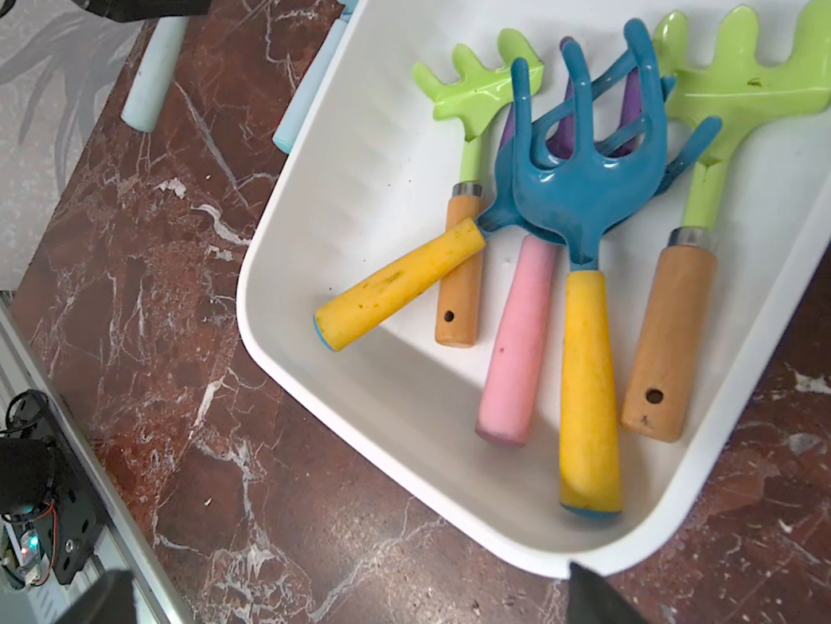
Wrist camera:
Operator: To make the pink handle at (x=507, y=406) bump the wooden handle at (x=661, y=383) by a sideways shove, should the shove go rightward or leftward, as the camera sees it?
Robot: rightward
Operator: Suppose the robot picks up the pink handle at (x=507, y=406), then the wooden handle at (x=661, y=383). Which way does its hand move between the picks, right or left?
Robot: right
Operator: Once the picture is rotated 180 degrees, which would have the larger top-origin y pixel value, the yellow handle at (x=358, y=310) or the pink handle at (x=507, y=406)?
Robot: the yellow handle
